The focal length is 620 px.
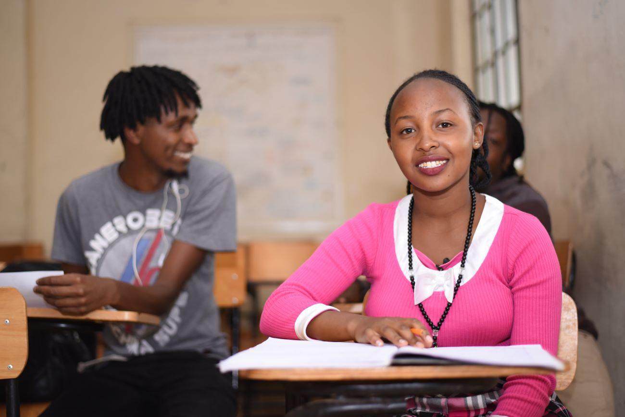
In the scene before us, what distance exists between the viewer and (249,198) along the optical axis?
16.9 ft

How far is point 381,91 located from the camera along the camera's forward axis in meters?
5.21

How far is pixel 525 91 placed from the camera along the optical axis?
3035 mm

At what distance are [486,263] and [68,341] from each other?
1.53 meters

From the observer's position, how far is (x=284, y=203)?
5.18m

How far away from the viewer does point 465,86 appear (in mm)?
1431

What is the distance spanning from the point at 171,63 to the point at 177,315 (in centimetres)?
367

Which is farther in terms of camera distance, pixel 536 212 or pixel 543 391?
pixel 536 212

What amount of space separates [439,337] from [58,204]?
1402 mm

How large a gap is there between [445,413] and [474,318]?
20 centimetres

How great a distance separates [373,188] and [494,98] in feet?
4.55

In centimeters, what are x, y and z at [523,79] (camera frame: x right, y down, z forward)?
(105, -64, 307)

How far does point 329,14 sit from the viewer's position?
206 inches

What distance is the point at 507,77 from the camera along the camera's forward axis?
3850mm

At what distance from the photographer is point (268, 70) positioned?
523 centimetres

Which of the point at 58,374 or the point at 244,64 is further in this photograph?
the point at 244,64

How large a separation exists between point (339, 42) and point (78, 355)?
378 centimetres

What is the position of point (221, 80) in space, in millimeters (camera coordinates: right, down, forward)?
(-769, -1081, 5211)

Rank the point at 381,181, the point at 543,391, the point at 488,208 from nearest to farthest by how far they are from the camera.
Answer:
1. the point at 543,391
2. the point at 488,208
3. the point at 381,181

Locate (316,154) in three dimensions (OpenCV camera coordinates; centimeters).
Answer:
(3, -45, 521)

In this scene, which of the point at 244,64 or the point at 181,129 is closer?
the point at 181,129

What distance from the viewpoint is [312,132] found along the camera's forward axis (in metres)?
5.21

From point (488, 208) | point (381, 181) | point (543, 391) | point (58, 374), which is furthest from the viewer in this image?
point (381, 181)
